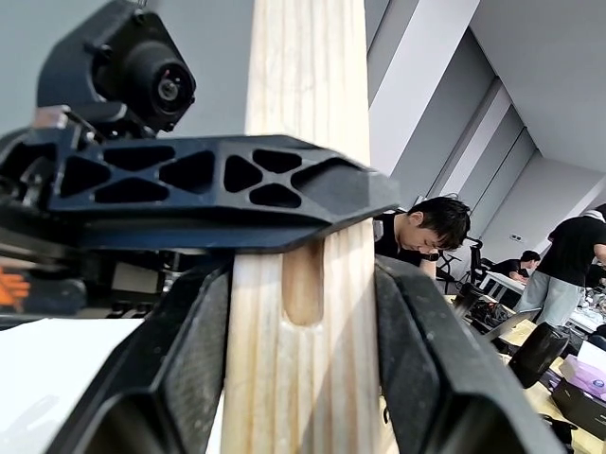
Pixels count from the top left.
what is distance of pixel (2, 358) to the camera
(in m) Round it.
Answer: 0.33 metres.
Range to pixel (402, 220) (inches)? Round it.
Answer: 45 inches.
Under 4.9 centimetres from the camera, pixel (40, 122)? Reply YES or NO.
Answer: NO.
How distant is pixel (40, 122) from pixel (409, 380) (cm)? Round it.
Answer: 12 centimetres.
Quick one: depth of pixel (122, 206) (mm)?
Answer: 72 millimetres.
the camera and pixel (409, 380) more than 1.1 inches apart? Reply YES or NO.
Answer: YES.
